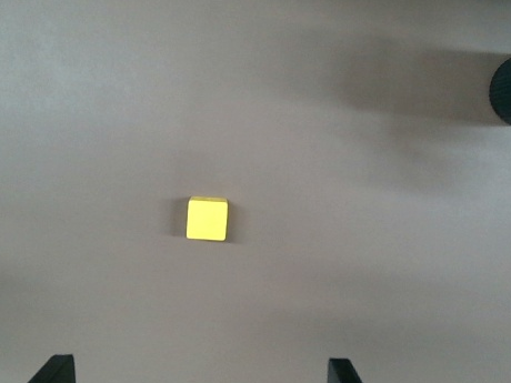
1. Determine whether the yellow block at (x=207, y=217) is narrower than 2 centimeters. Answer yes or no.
No.
